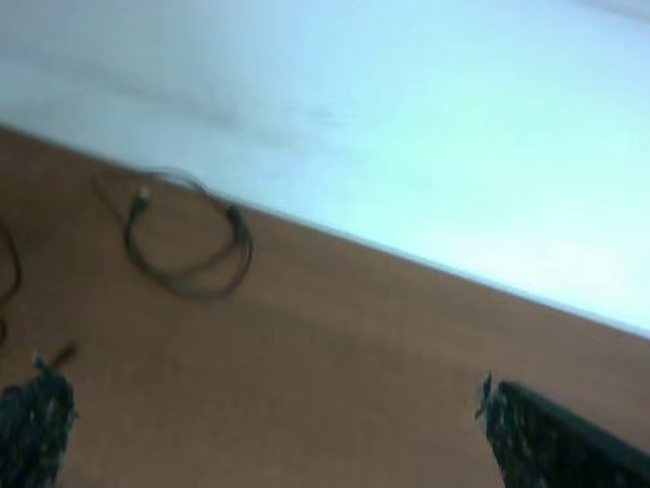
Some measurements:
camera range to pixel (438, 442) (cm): 48.2
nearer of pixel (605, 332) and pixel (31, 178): pixel (31, 178)
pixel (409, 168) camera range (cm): 54.2
